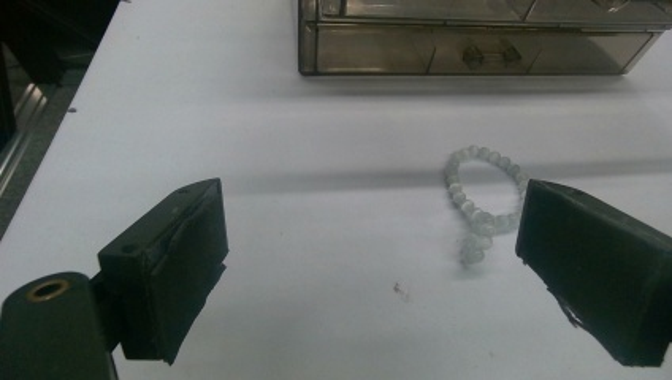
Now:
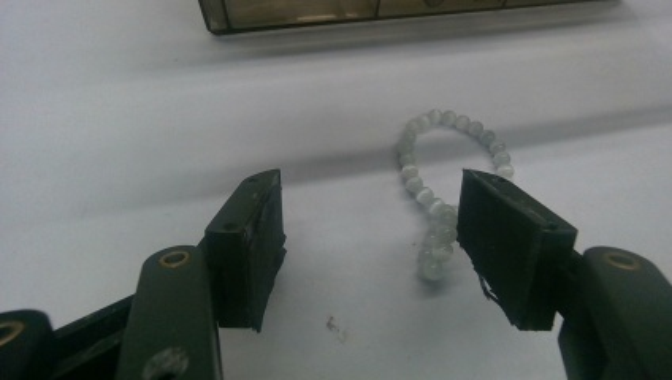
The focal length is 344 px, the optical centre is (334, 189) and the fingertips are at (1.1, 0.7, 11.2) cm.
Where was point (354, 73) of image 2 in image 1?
[409, 113]
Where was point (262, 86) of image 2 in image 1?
[339, 116]
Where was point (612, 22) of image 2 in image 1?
[616, 93]
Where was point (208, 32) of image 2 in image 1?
[298, 73]
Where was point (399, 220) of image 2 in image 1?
[445, 223]
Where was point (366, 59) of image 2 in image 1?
[419, 104]
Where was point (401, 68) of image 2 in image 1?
[446, 113]
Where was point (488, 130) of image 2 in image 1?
[515, 164]
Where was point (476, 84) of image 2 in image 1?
[505, 130]
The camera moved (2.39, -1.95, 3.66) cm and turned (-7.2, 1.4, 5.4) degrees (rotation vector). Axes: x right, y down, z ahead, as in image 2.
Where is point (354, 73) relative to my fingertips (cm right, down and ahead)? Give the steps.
In image 1: (409, 113)
Lens distortion: small
Corrected for the turn = (409, 113) rotated by (7.2, -1.4, -5.4) degrees = (393, 60)
Parallax in x = 393 - 354 = 39 px
Pixels from centre = 393 - 334 = 59 px
Depth = (focal length × move right - pixels from centre × move ahead) / parallax = (344 × 2.39 - 59 × 3.66) / 39 = (822.16 - 215.94) / 39 = 606.22 / 39 = 15.5 cm
Right of the camera = (x - centre x) × depth / focal length = (354 - 334) × 15.5 / 344 = 0.9 cm
Down from the camera = (y - centre y) × depth / focal length = (73 - 189) × 15.5 / 344 = -5.2 cm
From the fingertips = (right, down, depth) - fingertips = (0.9, -5.2, 15.5) - (1.1, 0.7, 11.2) = (-0.2, -5.9, 4.3) cm
Between the fingers? no
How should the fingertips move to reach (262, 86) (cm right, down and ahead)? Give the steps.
In image 1: (339, 116)
Lens distortion: small
Corrected for the turn = (339, 116) rotated by (7.2, -1.4, -5.4) degrees = (321, 70)
Parallax in x = 321 - 262 = 59 px
Pixels from centre = 321 - 334 = -13 px
Depth = (focal length × move right - pixels from centre × move ahead) / parallax = (344 × 2.39 - (-13) × 3.66) / 59 = (822.16 - (-47.58)) / 59 = 869.74 / 59 = 14.7 cm
Right of the camera = (x - centre x) × depth / focal length = (262 - 334) × 14.7 / 344 = -3.1 cm
Down from the camera = (y - centre y) × depth / focal length = (86 - 189) × 14.7 / 344 = -4.4 cm
From the fingertips = (right, down, depth) - fingertips = (-3.1, -4.4, 14.7) - (1.1, 0.7, 11.2) = (-4.2, -5.1, 3.5) cm
Between the fingers? no
